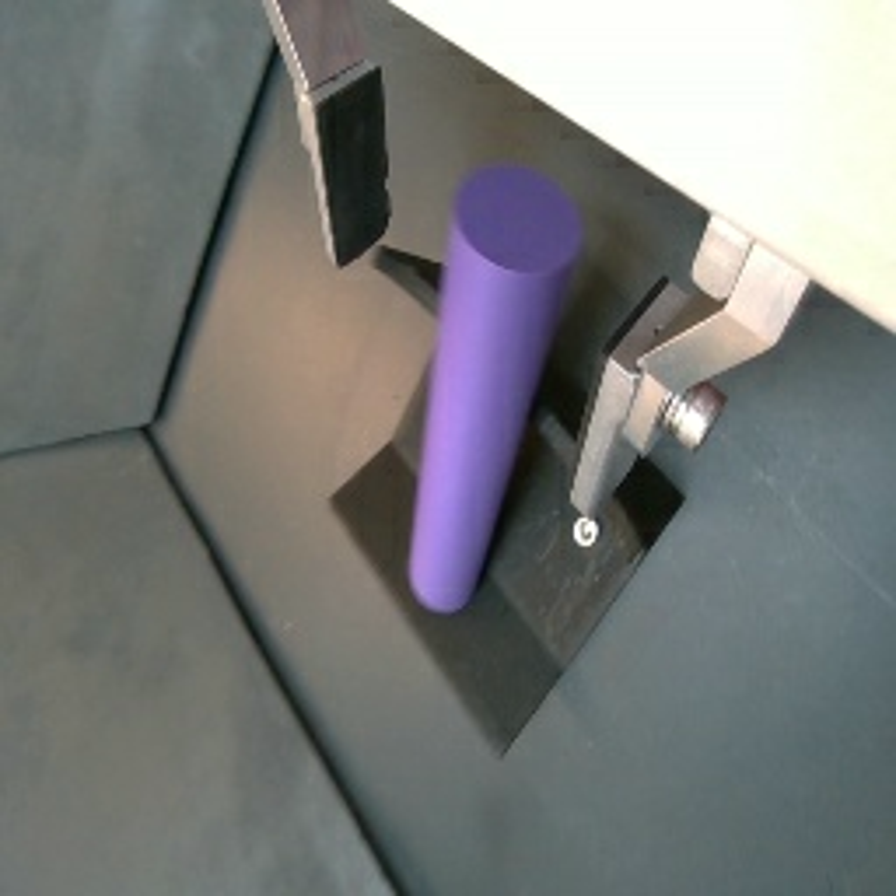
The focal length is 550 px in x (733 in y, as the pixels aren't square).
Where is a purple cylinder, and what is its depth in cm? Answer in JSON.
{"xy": [516, 239], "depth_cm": 13.0}
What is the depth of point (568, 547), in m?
0.237
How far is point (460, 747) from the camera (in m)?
0.284
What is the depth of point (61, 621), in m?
0.357
